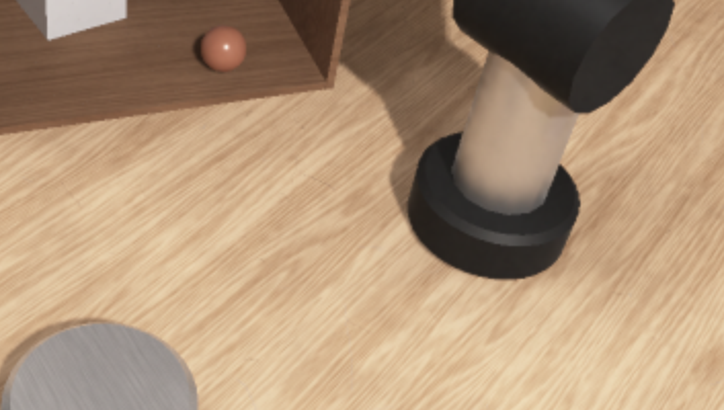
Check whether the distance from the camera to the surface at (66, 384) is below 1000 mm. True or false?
true
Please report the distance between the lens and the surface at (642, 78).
The range from the camera to the surface at (642, 78) is 745 mm.
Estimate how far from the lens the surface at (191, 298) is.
The surface at (191, 298) sits 544 mm from the camera.
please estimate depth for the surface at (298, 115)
In this image, the depth of the surface at (298, 115) is roughly 660 mm.
